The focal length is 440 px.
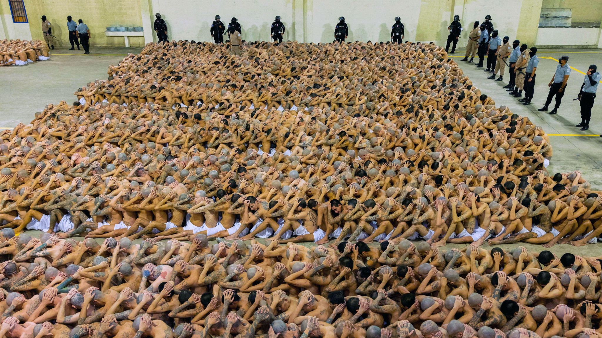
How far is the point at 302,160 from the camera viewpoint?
8.62 meters

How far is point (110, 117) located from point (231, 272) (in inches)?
271

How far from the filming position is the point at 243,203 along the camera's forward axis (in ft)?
23.3

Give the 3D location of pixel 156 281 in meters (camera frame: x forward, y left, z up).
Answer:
(5.14, 1.70, -1.33)

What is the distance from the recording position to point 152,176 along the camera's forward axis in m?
8.06

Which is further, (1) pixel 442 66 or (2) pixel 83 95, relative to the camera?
(1) pixel 442 66

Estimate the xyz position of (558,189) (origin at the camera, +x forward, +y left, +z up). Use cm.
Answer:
(718, -422, -34)

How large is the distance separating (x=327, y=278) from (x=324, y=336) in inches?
40.9

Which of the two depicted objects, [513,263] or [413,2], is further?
[413,2]

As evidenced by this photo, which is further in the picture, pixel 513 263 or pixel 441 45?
pixel 441 45

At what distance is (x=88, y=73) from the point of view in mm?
18797

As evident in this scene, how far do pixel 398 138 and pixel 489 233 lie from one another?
10.1 ft

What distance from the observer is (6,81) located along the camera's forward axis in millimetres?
17422

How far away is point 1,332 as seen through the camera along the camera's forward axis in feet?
14.5

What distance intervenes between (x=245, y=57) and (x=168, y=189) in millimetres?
10344

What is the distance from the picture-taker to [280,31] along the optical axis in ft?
72.5

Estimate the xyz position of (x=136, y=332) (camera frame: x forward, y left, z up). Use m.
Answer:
(4.52, 1.70, -1.70)

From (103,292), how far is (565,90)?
1595 centimetres

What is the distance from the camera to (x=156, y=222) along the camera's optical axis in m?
7.14

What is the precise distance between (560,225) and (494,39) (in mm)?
13056

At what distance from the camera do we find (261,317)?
4551 millimetres

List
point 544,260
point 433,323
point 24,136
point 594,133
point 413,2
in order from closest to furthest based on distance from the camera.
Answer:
point 433,323 < point 544,260 < point 24,136 < point 594,133 < point 413,2

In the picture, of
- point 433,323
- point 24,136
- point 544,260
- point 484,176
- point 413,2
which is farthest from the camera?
point 413,2
